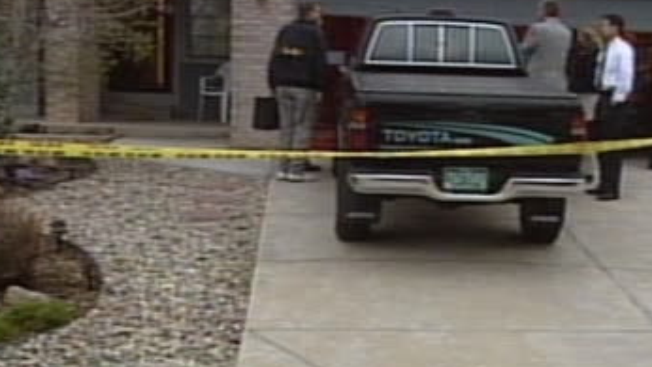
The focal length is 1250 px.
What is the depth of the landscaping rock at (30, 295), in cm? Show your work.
Opposite edges: (3, 299), (52, 299)
Physical span ~ 28.2 cm
Span in the image = 52 - 3 = 49 px
Distance = focal length * physical span / span in the image = 1250 * 28.2 / 49 = 719.4 cm
